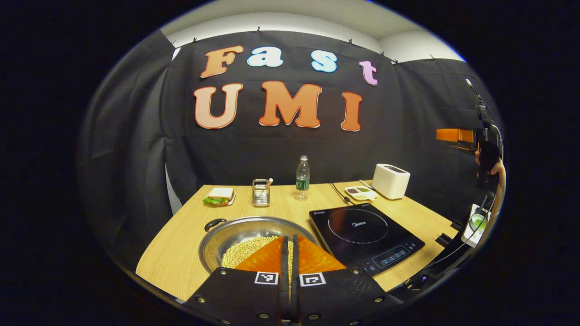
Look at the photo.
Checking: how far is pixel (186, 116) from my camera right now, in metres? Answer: 0.665 m
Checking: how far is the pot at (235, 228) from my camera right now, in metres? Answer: 0.334 m
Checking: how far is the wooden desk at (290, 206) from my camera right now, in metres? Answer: 0.589 m
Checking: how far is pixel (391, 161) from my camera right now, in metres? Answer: 0.790 m
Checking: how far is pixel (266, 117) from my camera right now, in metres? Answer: 0.754 m
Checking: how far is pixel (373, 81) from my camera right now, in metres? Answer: 0.663 m
